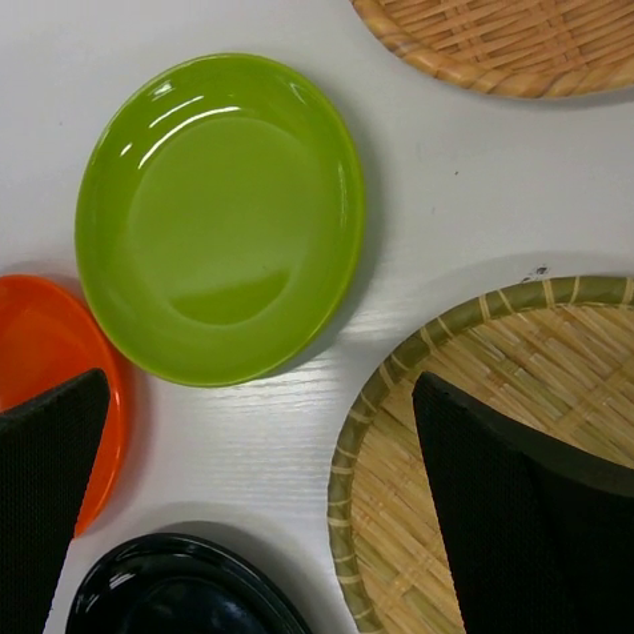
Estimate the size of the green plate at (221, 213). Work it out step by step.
Real size ~ 14.9 cm
Opposite edges: (220, 55), (220, 385)
Size in pixels = 385 - 55 = 330 px
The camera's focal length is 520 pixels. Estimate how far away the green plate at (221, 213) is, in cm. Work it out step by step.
Depth = focal length * real size / size in pixels = 520 * 14.9 / 330 = 23.5 cm
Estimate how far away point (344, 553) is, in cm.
20.3
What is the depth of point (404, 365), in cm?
19.5
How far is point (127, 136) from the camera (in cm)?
25.8
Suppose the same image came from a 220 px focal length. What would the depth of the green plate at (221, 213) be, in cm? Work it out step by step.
Depth = focal length * real size / size in pixels = 220 * 14.9 / 330 = 9.9 cm
